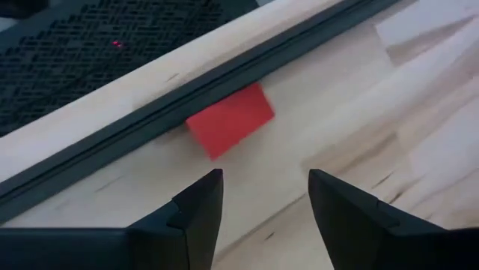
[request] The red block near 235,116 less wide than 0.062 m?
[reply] Yes
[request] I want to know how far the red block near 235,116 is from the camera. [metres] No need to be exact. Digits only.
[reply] 0.16
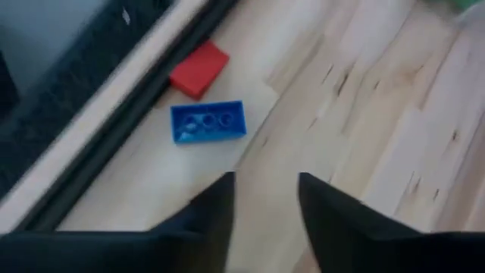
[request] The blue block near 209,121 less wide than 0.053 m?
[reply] Yes
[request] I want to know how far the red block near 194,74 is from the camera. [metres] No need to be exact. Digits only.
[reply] 0.22
